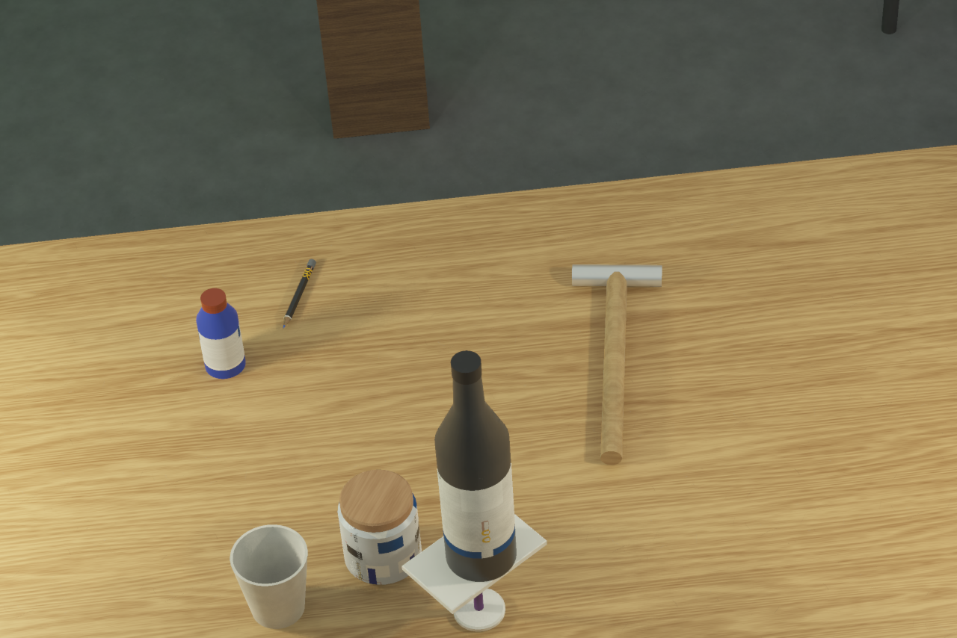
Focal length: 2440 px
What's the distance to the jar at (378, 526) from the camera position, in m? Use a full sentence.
By my estimate, the jar at (378, 526) is 2.63 meters from the camera.
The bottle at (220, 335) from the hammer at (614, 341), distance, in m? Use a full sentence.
The bottle at (220, 335) and the hammer at (614, 341) sit about 0.47 meters from each other.
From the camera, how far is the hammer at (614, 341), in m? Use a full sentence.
Looking through the camera, the hammer at (614, 341) is about 2.91 meters away.
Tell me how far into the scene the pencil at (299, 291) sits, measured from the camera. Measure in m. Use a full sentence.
From the viewpoint of this photo, the pencil at (299, 291) is 3.02 meters away.
